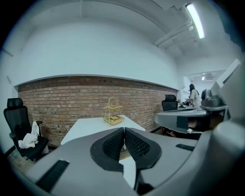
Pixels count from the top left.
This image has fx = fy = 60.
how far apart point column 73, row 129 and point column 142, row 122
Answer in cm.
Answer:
132.7 centimeters
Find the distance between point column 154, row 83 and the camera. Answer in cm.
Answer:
130.6 centimeters
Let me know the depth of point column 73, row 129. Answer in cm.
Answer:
49.3 centimeters
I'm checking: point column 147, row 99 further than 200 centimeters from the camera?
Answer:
no
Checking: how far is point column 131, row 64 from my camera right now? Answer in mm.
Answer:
990 millimeters
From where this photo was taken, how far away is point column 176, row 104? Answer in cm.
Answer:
118.0 centimeters
